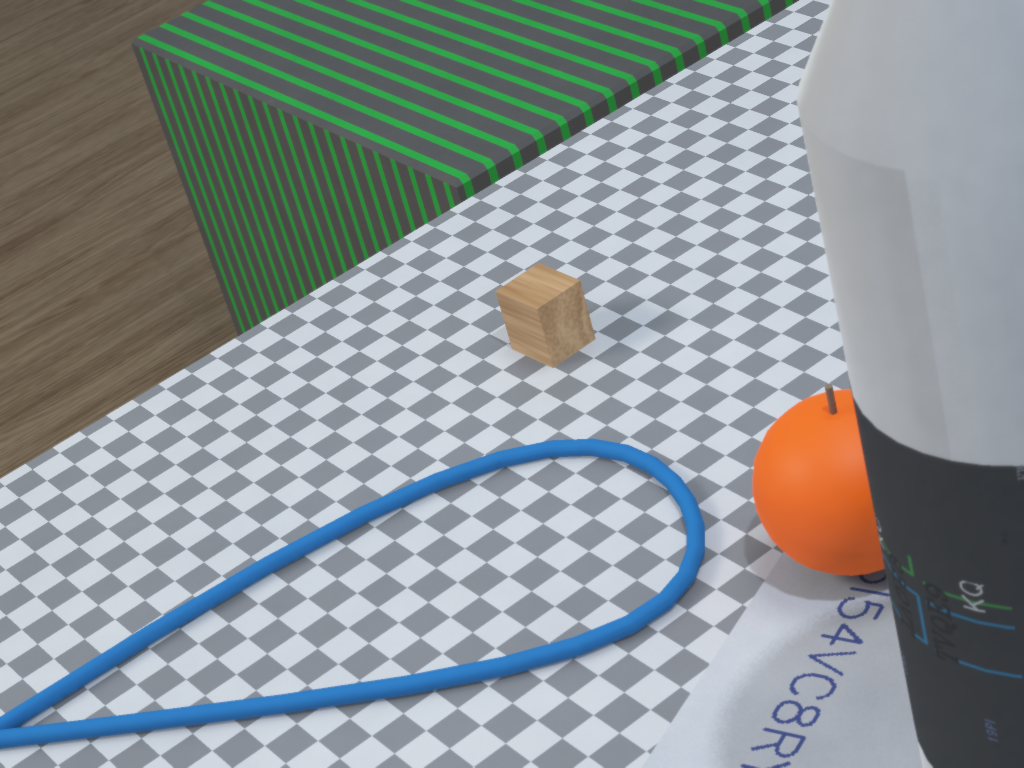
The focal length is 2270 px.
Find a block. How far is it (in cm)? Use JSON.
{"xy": [545, 315], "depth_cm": 86.2}
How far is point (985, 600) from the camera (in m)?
0.537
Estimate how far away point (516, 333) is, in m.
0.882
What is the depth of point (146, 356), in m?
2.429
